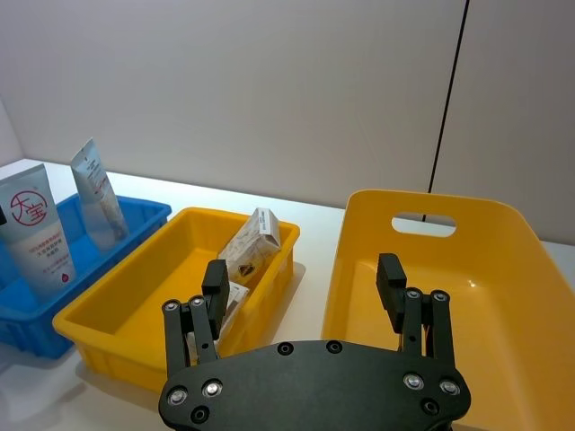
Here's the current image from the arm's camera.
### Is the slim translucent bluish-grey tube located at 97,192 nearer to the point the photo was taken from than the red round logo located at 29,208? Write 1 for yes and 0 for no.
0

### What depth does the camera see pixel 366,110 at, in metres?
About 0.563 metres

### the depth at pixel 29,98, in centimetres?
About 76.7 centimetres

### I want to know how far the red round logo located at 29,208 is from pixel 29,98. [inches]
About 22.0 inches

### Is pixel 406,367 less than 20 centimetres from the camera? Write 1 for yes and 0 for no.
1

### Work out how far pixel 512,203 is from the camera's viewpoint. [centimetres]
About 56.2 centimetres

